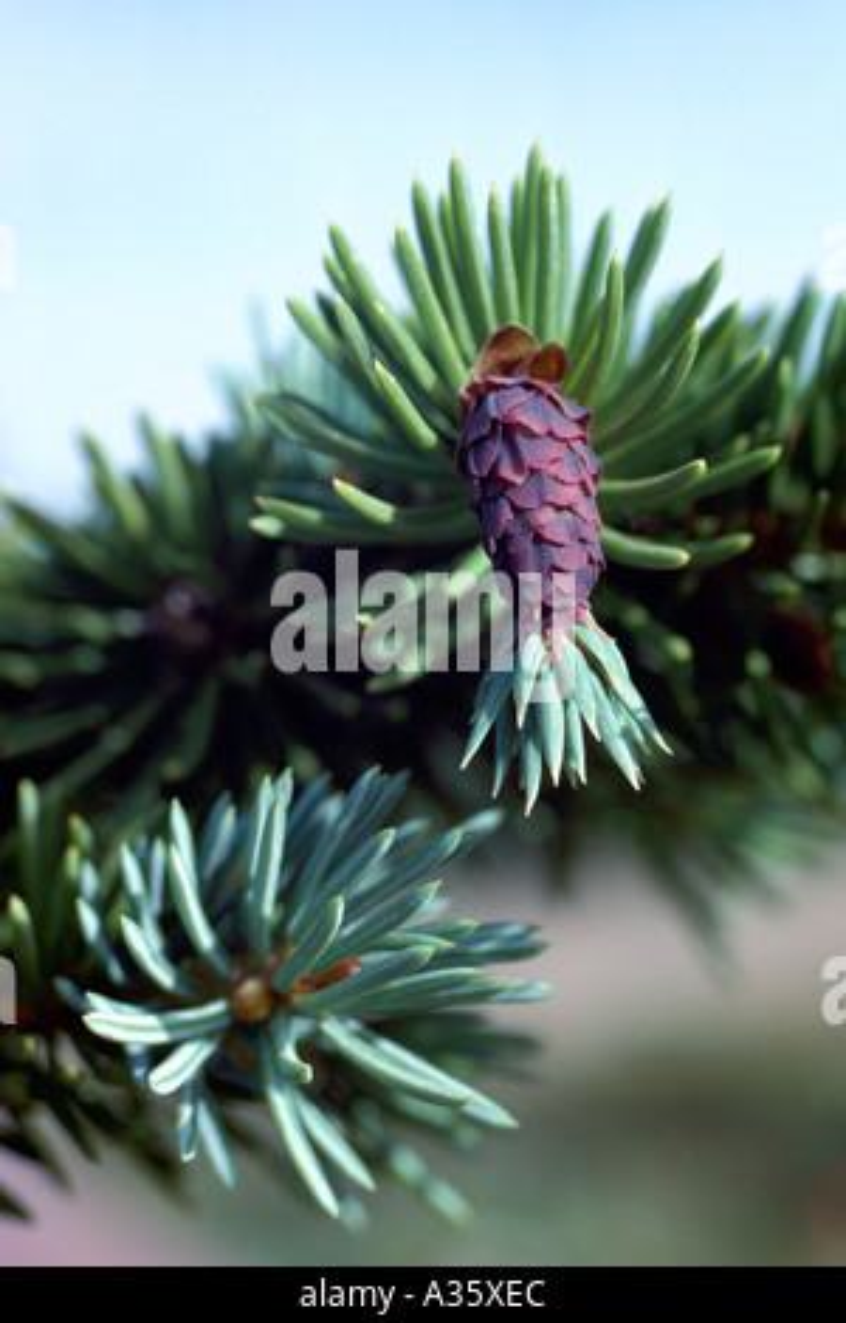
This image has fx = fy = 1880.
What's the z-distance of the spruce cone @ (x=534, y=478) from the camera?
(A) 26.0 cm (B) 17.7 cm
(B) 17.7 cm
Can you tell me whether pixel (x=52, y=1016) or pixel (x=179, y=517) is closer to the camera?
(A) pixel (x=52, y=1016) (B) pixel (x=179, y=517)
(A) pixel (x=52, y=1016)
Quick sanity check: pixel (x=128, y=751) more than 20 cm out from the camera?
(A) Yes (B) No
(A) Yes
